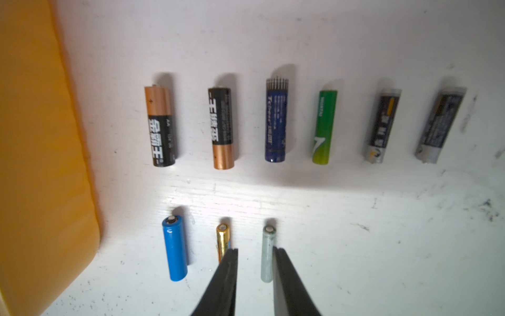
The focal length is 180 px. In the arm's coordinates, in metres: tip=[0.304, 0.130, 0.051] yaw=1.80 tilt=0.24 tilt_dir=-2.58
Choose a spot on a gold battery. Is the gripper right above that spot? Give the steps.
Gold battery: at (223, 229)
Where the gripper would land: (257, 214)
Offset right in the picture ≈ -0.025 m
Offset up in the picture ≈ -0.009 m
Picture right, in the arm's axes = (cos(yaw), sin(yaw)) = (cos(1.80), sin(1.80)) = (-0.227, 0.974)
Picture up, in the arm's axes = (-sin(yaw), cos(yaw)) = (-0.974, -0.227)
Move = offset right × picture right + offset up × picture up = -0.025 × (-0.227, 0.974) + (-0.009) × (-0.974, -0.227) = (0.014, -0.022) m
Target = tip + move = (0.304, 0.130) + (0.014, -0.022) = (0.318, 0.108) m
Length of the move = √(0.014² + (-0.022)²) = 0.026 m
Lined up (within 0.02 m)? 0.026 ≥ 0.02, so no
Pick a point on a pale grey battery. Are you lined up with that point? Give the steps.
Pale grey battery: at (269, 231)
Where the gripper would land: (257, 214)
Offset right in the picture ≈ 0.009 m
Offset up in the picture ≈ -0.009 m
Picture right, in the arm's axes = (cos(yaw), sin(yaw)) = (cos(1.80), sin(1.80)) = (-0.227, 0.974)
Picture up, in the arm's axes = (-sin(yaw), cos(yaw)) = (-0.974, -0.227)
Move = offset right × picture right + offset up × picture up = 0.009 × (-0.227, 0.974) + (-0.009) × (-0.974, -0.227) = (0.007, 0.011) m
Target = tip + move = (0.304, 0.130) + (0.007, 0.011) = (0.311, 0.141) m
Length of the move = √(0.007² + 0.011²) = 0.013 m
Lined up (within 0.02 m)? 0.013 < 0.02, so yes
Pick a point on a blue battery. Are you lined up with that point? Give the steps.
Blue battery: at (172, 223)
Where the gripper would land: (257, 214)
Offset right in the picture ≈ -0.063 m
Offset up in the picture ≈ -0.005 m
Picture right, in the arm's axes = (cos(yaw), sin(yaw)) = (cos(1.80), sin(1.80)) = (-0.227, 0.974)
Picture up, in the arm's axes = (-sin(yaw), cos(yaw)) = (-0.974, -0.227)
Move = offset right × picture right + offset up × picture up = -0.063 × (-0.227, 0.974) + (-0.005) × (-0.974, -0.227) = (0.019, -0.060) m
Target = tip + move = (0.304, 0.130) + (0.019, -0.060) = (0.323, 0.070) m
Length of the move = √(0.019² + (-0.060)²) = 0.063 m
Lined up (within 0.02 m)? 0.063 ≥ 0.02, so no
